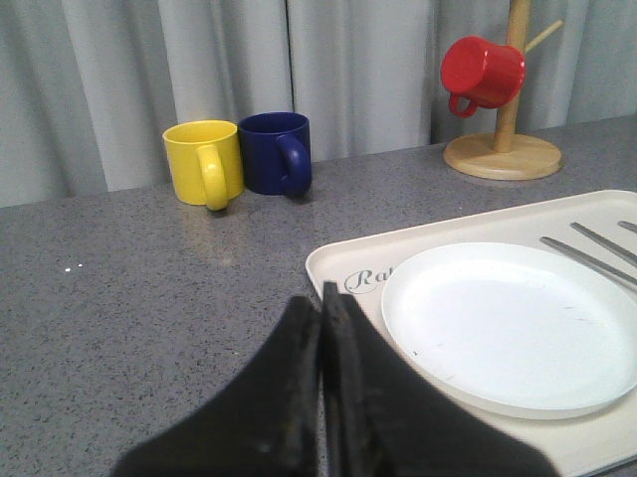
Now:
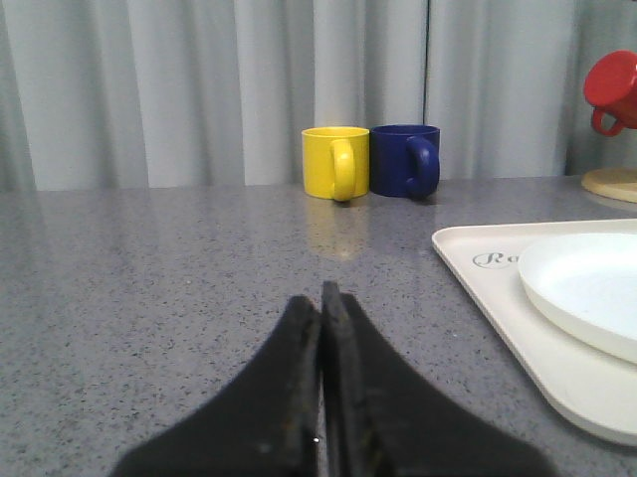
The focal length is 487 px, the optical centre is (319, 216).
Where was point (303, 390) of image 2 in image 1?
on the gripper
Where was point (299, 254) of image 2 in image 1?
[172, 301]
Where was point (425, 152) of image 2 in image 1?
[295, 153]
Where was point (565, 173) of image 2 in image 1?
[431, 141]
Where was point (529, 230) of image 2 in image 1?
[395, 236]
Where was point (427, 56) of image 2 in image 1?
[288, 37]
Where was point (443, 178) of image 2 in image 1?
[318, 160]
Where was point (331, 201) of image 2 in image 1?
[206, 209]
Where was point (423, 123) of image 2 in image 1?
[293, 109]
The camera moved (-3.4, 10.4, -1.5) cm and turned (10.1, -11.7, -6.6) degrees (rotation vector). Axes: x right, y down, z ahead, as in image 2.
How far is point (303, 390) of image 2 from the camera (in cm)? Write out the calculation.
Match in image 1: it moves with the camera, so can't triangulate
Depth ~ 7.7 cm
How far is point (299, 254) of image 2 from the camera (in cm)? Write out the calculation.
Match in image 1: (172, 301)
Lens distortion: small
With the camera's turn undone = (172, 301) rotated by (-10.1, 11.7, 6.6) degrees = (258, 375)
Shift in y = 375 - 254 = 121 px
Pixels from centre = 375 - 216 = 159 px
Depth = (focal length * move down - pixels from centre * move ahead) / shift = (487 * 10.4 - 159 * (-1.5)) / 121 = (5064.8 - (-238.5)) / 121 = 5303.3 / 121 = 43.8 cm
